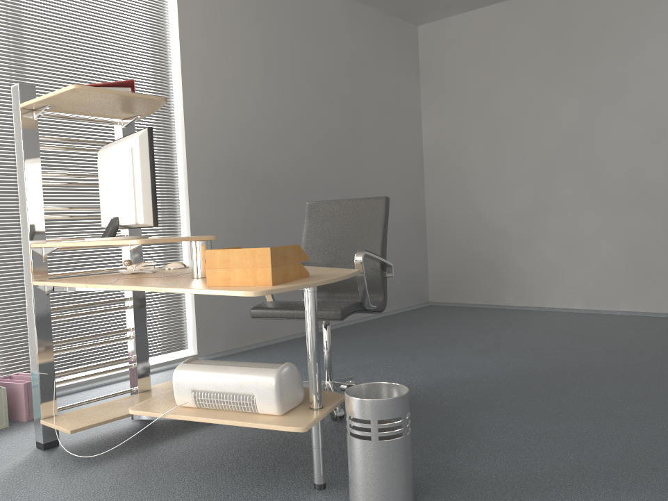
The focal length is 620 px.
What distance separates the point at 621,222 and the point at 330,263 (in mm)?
3319

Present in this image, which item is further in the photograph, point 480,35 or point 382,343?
point 480,35

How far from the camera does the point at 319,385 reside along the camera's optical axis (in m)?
2.11

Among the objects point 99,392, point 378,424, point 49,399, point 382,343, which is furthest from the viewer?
point 382,343

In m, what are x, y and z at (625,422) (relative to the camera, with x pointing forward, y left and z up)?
(2.63, -1.25, -0.74)

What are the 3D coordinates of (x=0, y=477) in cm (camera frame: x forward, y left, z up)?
(239, 129, -87)

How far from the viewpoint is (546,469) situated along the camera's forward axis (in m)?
2.19

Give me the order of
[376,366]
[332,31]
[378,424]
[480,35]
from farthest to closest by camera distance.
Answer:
[480,35], [332,31], [376,366], [378,424]

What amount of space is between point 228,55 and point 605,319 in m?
3.73

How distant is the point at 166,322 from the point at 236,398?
2.26m

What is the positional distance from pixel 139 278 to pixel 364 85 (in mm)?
3938

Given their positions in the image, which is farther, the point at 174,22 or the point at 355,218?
the point at 174,22

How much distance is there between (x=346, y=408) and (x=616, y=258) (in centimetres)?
426

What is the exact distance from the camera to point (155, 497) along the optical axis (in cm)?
213

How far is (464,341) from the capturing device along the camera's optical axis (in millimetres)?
4565

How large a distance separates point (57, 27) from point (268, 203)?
6.22 feet

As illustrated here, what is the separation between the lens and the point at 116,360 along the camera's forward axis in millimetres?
2949

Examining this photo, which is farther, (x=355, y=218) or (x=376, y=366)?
(x=376, y=366)

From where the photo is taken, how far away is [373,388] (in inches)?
82.2

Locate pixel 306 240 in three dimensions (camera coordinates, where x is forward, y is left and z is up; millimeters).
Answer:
(3369, 150, 53)

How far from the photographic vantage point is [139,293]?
9.90 ft

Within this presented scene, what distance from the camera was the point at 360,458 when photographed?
6.28 feet

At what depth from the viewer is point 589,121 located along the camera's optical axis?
550cm
